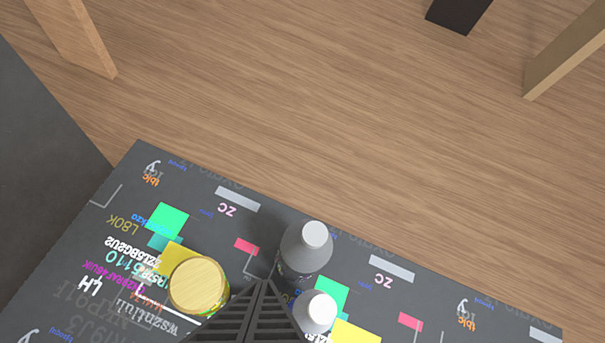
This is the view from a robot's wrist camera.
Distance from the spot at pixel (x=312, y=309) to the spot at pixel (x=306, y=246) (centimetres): 6.9
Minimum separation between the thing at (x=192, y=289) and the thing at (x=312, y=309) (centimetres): 8.7
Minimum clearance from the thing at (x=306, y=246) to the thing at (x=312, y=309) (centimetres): 2.0
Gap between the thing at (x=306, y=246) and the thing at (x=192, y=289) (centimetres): 7.6
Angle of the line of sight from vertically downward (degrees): 27
